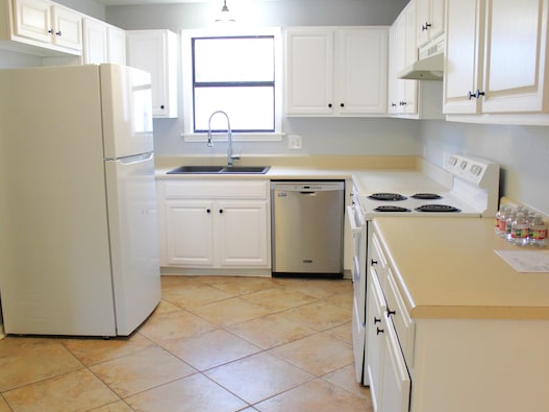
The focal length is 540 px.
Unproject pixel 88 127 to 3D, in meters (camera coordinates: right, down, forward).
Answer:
(-1.05, -0.44, 3.07)

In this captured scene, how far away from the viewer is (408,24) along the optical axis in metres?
3.43

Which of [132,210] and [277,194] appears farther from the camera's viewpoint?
[277,194]

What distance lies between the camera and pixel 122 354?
10.2 ft

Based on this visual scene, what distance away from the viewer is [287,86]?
450cm

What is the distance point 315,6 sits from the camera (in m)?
4.63

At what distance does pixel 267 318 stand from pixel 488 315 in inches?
92.2

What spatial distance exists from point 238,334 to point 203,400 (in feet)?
2.53

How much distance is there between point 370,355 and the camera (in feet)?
7.81

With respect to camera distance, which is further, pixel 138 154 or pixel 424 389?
pixel 138 154

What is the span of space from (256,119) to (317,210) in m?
1.15

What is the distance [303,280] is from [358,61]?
6.05ft

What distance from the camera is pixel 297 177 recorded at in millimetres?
4237

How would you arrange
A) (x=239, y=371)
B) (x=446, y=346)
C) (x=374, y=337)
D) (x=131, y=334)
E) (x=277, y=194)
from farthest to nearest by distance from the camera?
(x=277, y=194)
(x=131, y=334)
(x=239, y=371)
(x=374, y=337)
(x=446, y=346)

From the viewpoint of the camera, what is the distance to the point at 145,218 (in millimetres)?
3488

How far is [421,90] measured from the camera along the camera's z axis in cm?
336

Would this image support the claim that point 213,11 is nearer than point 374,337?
No

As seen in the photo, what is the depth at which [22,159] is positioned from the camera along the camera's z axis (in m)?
3.17

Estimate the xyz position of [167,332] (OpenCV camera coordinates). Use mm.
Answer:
(-670, 789, 3390)

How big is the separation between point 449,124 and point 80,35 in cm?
263

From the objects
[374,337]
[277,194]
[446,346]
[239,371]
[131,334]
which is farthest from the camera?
[277,194]

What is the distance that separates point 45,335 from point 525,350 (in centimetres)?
288

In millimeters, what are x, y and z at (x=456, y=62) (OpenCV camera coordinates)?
(737, -581, 2161)
